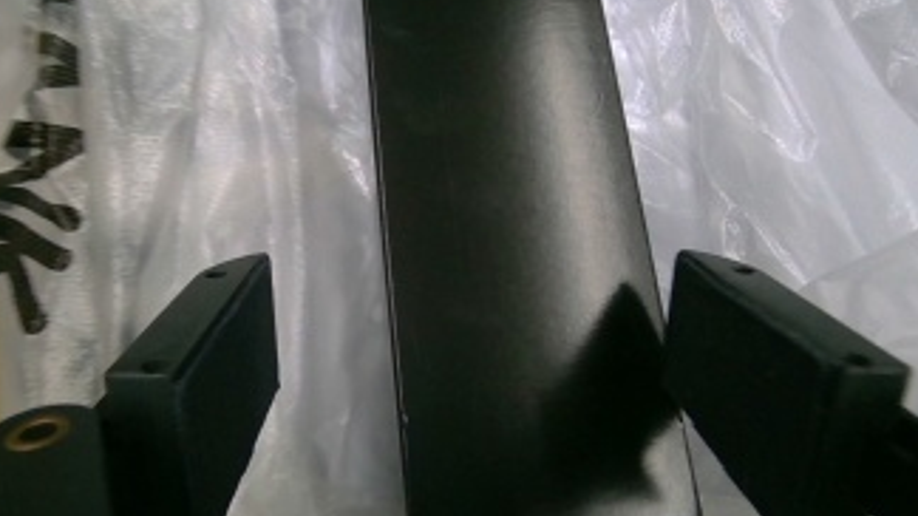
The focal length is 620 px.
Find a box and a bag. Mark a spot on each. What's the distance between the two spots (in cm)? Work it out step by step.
Box: pixel (514, 194), depth ≈ 11.2 cm
Bag: pixel (786, 80), depth ≈ 17.3 cm
Difference in the image plane ≈ 9.5 cm
Depth difference = 17.3 − 11.2 = 6.1 cm
Distance = √(difference in the image plane² + depth difference²) = √(9.5² + 6.1²) = 11.3 cm
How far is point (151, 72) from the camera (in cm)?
13.3
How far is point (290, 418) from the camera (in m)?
0.145
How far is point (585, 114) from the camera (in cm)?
11.7
